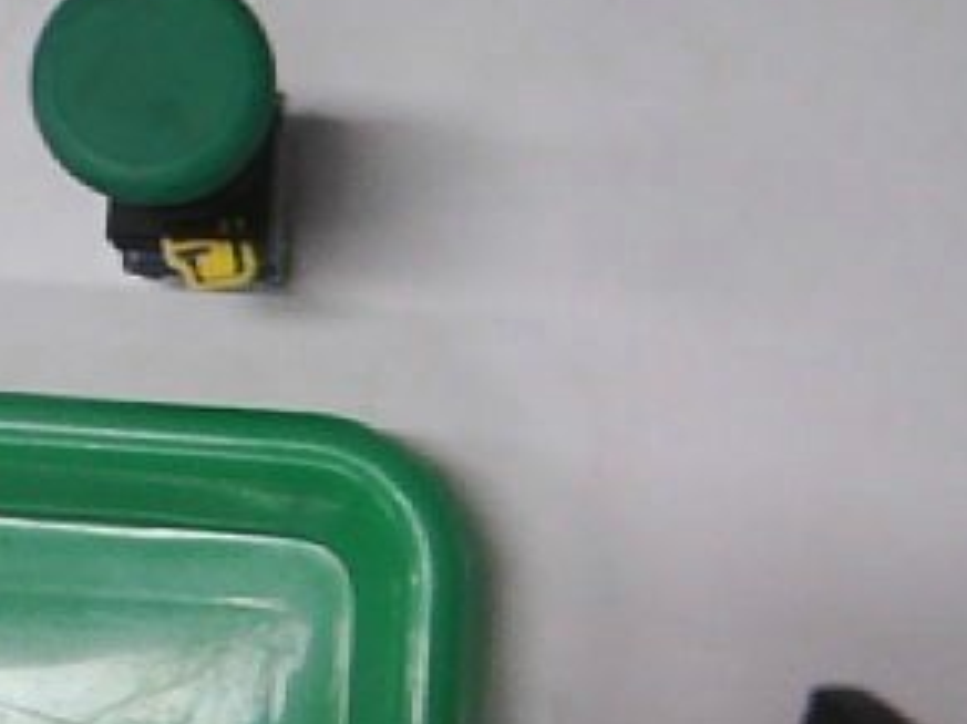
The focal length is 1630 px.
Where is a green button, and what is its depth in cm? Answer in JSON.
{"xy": [154, 74], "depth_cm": 25.2}
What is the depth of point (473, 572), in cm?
30.9
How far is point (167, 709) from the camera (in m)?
0.309
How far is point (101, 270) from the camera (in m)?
0.324
